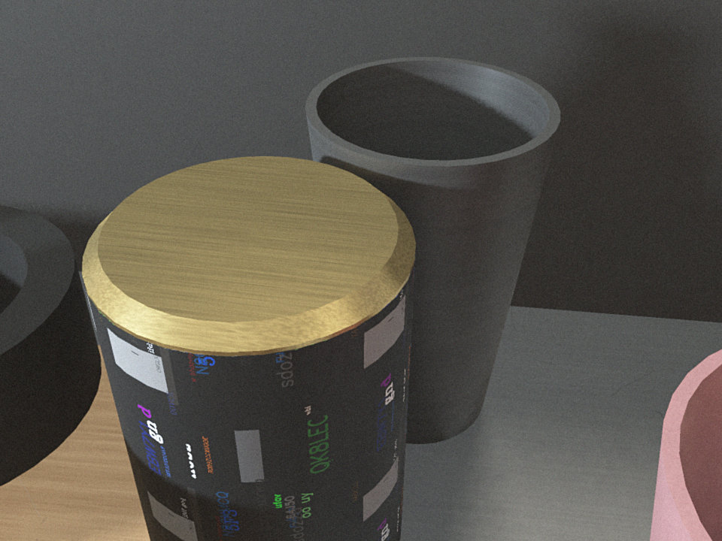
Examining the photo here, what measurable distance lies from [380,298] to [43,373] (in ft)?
0.463

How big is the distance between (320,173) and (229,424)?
0.221 feet

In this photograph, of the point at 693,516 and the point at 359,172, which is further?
the point at 359,172

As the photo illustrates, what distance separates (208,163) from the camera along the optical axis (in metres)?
0.201

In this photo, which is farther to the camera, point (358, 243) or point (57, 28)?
point (57, 28)

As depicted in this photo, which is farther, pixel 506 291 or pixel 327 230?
pixel 506 291

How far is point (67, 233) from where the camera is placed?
65.7cm

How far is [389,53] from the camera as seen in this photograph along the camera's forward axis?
532mm

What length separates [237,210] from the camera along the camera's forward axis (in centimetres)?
18.3

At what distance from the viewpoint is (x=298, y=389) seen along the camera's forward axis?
15.9 centimetres

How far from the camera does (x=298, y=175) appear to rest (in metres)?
0.196

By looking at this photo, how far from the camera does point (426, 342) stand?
0.776ft

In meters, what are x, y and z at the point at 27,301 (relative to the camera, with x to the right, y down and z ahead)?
(-0.107, 0.010, 0.255)

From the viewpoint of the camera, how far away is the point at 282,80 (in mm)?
553

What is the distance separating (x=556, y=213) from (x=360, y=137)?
36.3cm

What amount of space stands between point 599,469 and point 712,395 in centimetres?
10.6

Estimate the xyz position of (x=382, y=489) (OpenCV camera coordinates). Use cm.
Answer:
(0.5, 5.5, 19.9)
